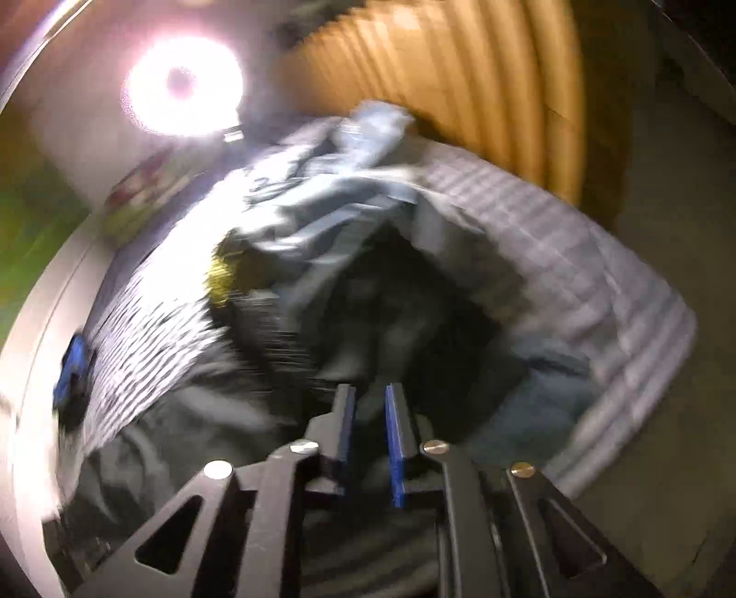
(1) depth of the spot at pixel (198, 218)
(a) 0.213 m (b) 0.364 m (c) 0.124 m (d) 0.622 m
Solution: d
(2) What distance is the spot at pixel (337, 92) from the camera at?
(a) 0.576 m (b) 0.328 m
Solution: a
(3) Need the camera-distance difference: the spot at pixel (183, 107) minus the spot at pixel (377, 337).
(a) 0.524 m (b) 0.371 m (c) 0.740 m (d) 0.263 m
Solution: d
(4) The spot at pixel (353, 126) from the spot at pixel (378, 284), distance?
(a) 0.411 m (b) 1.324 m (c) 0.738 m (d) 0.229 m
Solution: a
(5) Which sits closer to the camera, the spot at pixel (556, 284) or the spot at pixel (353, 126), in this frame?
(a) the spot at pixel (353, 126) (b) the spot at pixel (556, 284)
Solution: b
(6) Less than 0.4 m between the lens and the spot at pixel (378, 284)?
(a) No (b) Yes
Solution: b
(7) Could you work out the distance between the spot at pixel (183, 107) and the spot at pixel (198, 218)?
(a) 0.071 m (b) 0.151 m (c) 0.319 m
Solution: c
